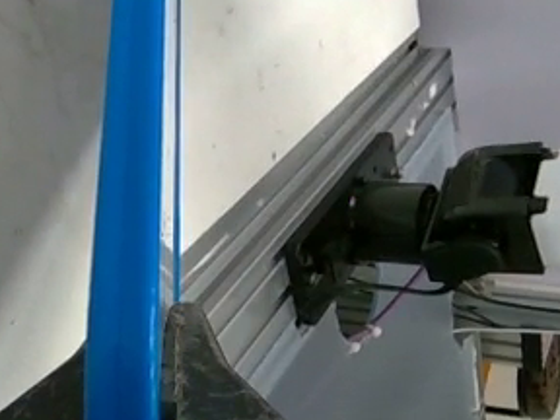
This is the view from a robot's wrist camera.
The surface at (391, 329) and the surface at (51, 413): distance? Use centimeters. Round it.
I'd say 66 cm.
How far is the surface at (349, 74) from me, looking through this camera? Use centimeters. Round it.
About 61 cm.
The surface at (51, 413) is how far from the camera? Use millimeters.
About 86 mm.
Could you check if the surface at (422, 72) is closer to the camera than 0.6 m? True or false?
false
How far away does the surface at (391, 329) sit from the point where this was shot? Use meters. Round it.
Looks like 0.73 m.
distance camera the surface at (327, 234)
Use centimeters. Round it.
Roughly 57 cm.
